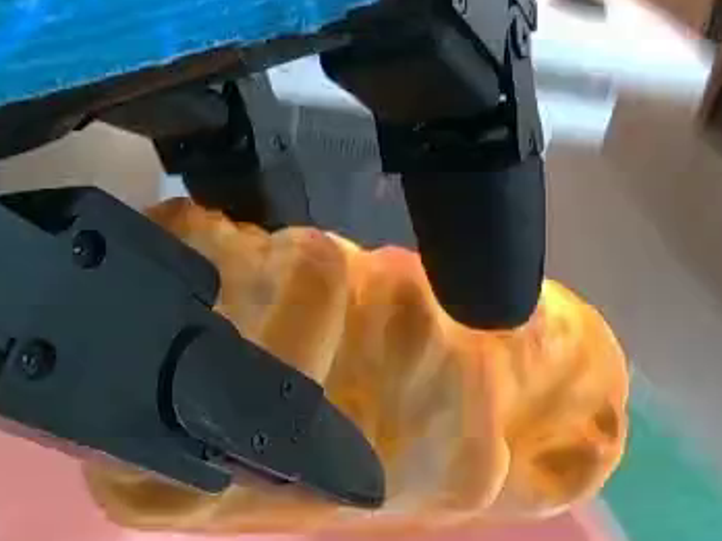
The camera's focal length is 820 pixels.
Q: The bread at pixel [405, 386] to pixel [453, 386], how far? A rough figure will do.
A: The 3D distance between the bread at pixel [405, 386] and pixel [453, 386] comes to 1 centimeter.
Q: What's the z-distance of the bread at pixel [405, 386] from the camera? A rough figure will do.
A: The z-distance from the camera to the bread at pixel [405, 386] is 15 centimeters.
Q: So how far is pixel [438, 175] from pixel [521, 260]? A rough figure will do.
A: Pixel [438, 175] and pixel [521, 260] are 2 centimeters apart.
